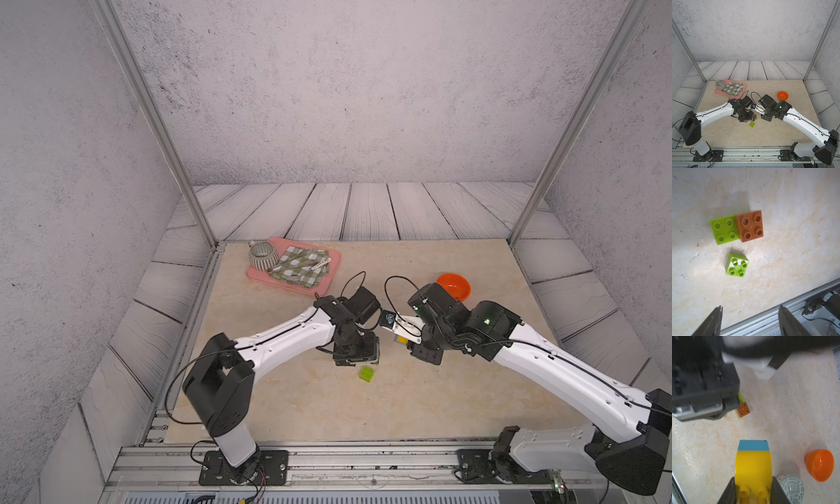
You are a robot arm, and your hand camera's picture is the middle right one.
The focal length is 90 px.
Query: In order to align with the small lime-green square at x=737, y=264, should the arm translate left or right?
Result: Left
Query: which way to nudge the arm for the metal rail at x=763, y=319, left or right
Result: Right
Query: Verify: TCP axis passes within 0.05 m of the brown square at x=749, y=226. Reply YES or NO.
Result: NO
